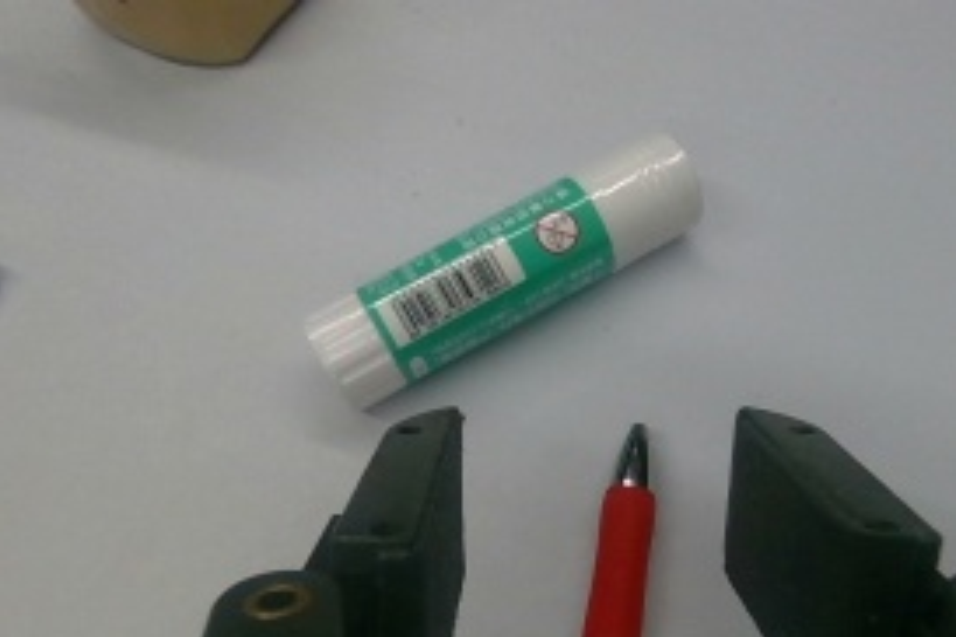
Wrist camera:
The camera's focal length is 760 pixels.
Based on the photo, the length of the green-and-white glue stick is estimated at 0.096 m.
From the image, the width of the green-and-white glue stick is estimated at 0.025 m.
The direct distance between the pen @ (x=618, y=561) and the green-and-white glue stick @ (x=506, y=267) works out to 0.069 m.
